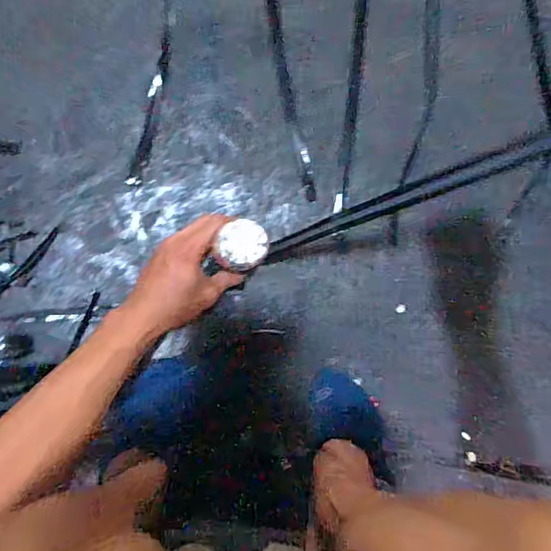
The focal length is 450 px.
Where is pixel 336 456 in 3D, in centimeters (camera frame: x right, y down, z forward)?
(6.8, 19.8, 53.6)

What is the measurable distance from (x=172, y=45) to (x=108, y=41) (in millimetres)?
86

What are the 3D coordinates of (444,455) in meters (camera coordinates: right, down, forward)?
(0.215, 0.226, 0.620)

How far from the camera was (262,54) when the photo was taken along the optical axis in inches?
23.18

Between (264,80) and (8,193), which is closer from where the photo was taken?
(8,193)

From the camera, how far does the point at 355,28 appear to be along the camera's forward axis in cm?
59.1

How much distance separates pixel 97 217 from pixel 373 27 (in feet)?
1.491

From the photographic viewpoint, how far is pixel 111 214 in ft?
1.826

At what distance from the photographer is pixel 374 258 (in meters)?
0.608

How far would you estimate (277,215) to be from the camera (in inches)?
23.54

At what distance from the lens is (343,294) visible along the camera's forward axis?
0.616 metres

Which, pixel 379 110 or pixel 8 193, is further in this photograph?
pixel 379 110

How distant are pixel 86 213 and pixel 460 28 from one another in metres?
0.569

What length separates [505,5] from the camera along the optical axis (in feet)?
1.962

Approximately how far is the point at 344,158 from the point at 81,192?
1.125 feet

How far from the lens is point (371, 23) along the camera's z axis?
59.7 cm

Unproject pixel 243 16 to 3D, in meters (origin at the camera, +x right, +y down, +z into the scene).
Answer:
(-0.043, -0.354, 0.579)

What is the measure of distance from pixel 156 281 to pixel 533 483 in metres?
0.502

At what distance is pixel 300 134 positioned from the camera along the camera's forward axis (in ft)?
1.956

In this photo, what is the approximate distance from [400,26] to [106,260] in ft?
1.678

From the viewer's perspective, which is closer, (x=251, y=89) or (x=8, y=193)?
(x=8, y=193)
